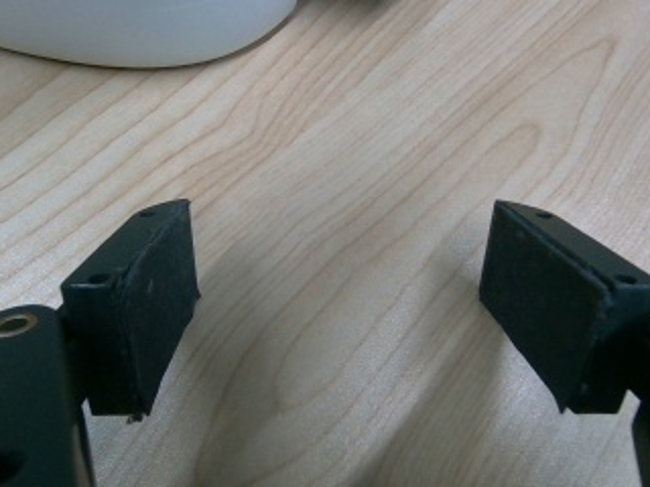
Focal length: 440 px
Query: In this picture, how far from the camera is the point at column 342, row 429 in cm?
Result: about 9.1 cm
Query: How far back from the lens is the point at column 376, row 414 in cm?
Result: about 9.3 cm
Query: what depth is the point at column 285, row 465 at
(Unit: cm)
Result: about 8.8 cm
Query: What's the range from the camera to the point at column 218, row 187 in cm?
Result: about 11.6 cm
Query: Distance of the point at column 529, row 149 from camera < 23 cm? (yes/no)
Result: yes
